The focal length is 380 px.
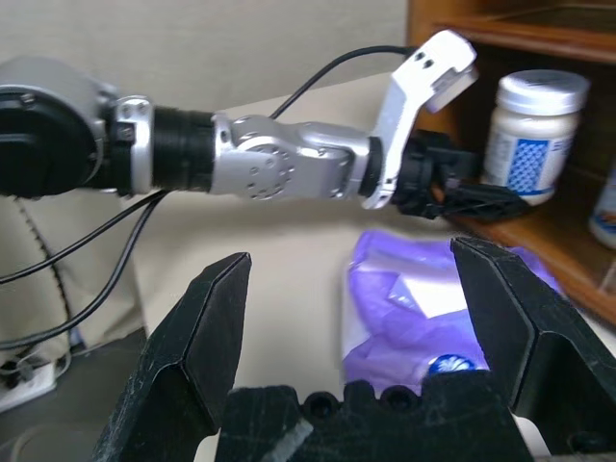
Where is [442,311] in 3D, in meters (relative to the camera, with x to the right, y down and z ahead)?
(0.073, 0.043, 0.200)

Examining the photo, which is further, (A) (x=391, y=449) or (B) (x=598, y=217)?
(B) (x=598, y=217)

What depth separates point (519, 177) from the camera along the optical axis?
0.943ft

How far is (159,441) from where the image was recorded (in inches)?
2.48

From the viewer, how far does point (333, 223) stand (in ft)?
1.165

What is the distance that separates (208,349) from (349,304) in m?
0.151

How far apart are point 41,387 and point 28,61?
1153mm

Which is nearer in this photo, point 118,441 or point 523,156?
point 118,441

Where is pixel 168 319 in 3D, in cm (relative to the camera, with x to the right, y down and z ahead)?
(-2.8, 1.8, 7.6)

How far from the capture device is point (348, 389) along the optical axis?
0.209 ft

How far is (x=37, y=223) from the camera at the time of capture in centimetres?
94.1

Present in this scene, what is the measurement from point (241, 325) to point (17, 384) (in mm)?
1305

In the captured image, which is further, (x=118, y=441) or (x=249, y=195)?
(x=249, y=195)

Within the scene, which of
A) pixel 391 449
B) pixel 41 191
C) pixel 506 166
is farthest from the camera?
pixel 506 166

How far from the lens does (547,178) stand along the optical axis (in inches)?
11.33

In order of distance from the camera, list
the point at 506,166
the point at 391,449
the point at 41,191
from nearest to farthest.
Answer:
1. the point at 391,449
2. the point at 41,191
3. the point at 506,166

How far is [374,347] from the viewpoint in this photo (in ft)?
0.632

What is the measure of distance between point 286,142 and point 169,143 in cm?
7.4

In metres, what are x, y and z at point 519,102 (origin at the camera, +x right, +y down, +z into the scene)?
(0.150, -0.091, 0.262)

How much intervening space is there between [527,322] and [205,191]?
8.91 inches

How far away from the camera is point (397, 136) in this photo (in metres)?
0.257

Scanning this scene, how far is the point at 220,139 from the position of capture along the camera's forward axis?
9.51 inches

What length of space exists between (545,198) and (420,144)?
11.6cm
